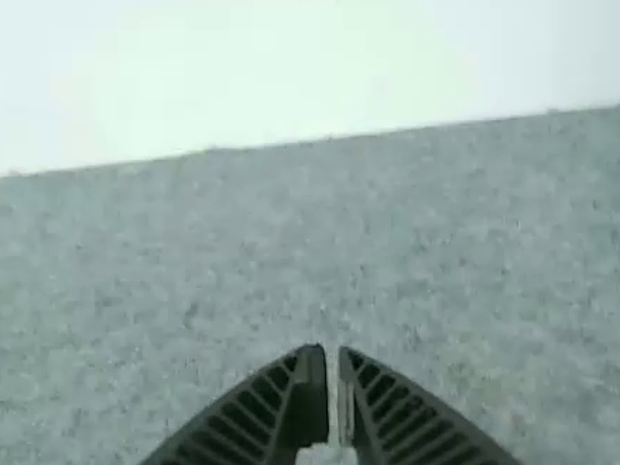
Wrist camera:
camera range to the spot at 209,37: 55.1 cm
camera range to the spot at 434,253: 44.9 cm
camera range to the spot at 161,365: 39.6 cm
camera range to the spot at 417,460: 9.6 cm
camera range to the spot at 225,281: 45.1 cm
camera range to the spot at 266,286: 44.2 cm
